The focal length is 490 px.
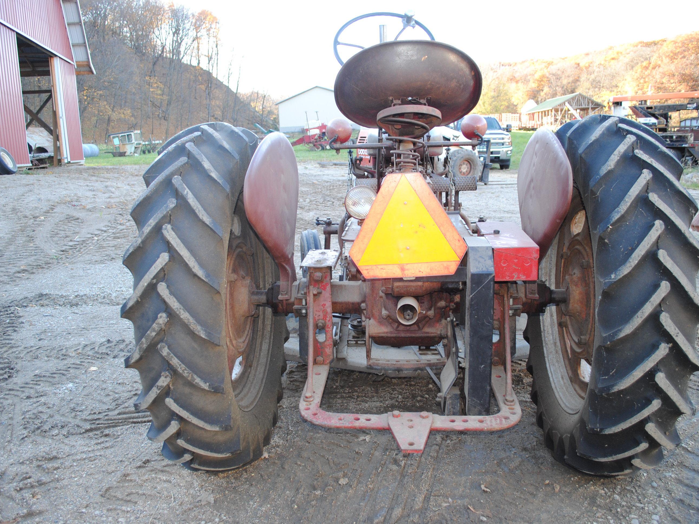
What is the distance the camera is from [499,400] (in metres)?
2.07

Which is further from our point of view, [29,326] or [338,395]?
[29,326]

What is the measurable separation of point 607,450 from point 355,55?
213cm

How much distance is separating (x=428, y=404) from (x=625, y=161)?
5.33ft

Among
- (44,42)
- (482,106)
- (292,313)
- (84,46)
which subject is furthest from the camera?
(482,106)

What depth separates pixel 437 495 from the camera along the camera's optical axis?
2.02 meters

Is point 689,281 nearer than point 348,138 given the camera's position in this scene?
Yes

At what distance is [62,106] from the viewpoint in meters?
16.0

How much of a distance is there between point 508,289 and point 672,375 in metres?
0.70

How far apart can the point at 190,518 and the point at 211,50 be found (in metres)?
47.8

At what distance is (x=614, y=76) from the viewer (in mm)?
68320

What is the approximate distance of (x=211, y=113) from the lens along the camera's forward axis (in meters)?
46.1

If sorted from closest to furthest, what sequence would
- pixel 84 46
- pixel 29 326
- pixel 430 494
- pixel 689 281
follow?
pixel 689 281
pixel 430 494
pixel 29 326
pixel 84 46

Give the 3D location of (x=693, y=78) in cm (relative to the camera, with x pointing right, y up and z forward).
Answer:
(3503, 1866, 5014)

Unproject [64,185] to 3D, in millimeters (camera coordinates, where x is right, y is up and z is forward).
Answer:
(-5741, 1544, 10000)

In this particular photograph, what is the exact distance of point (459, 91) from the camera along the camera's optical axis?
271cm

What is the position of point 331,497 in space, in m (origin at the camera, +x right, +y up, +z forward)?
(-0.07, -0.96, 2.03)

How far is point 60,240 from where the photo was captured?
6.95m

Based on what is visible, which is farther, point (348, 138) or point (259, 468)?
point (348, 138)

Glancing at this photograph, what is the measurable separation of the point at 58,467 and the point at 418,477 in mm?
1634

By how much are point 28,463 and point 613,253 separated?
104 inches

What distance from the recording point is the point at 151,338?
1693 mm

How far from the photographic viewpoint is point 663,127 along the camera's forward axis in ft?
54.8
